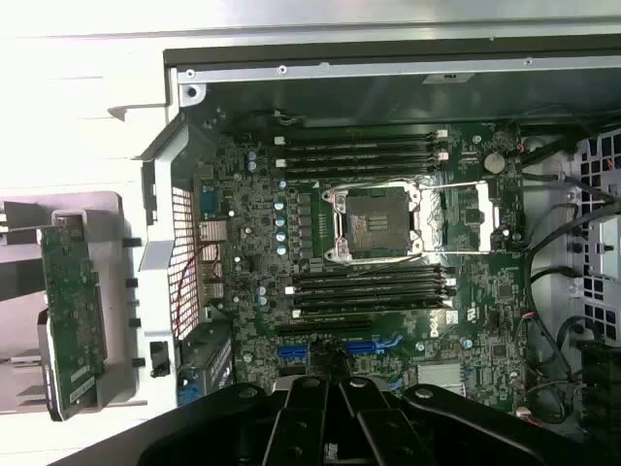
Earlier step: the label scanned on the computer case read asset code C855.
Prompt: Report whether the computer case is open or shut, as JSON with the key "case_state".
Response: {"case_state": "open"}

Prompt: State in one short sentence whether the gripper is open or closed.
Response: The gripper is closed, with its fingers together.

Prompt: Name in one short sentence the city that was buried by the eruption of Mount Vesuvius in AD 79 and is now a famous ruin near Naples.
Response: The city was Pompeii.

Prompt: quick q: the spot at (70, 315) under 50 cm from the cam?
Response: yes

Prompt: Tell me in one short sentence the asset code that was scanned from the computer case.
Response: The scanned asset code was C855.

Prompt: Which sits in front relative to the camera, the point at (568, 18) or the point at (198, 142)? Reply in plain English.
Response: The nearer one is the point at (198, 142).

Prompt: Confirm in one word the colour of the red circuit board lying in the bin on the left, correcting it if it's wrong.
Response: Green

